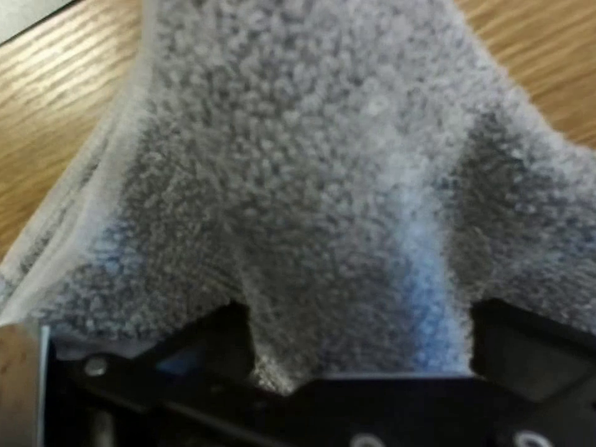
From the lens, point 370,419 is about 7.8 centimeters away.
Of the two, point 21,57 and point 270,400, the one nearest the camera is point 270,400.
Straight-line distance, point 111,238 to point 150,325: 2.7 centimeters.
From where the picture was taken, point 559,399 is about 8.8 centimeters away.
The range from the camera to point 111,238 is 11.6 centimeters.
Between point 559,399 and point 21,57, the distance is 15.9 centimeters.
In terms of distance to the camera, between point 150,325 and point 575,419 the larger belongs to point 150,325.
